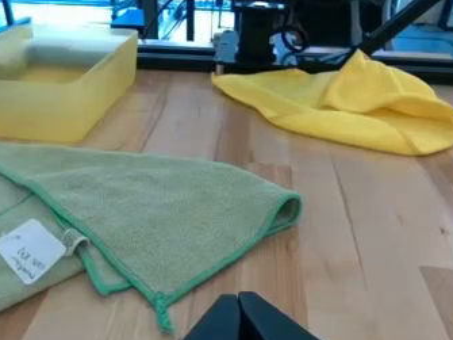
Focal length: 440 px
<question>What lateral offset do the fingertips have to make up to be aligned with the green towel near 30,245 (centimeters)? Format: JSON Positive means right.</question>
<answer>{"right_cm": -12.6}</answer>
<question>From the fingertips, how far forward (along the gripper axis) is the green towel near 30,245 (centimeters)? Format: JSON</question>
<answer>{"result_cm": 18.9}</answer>
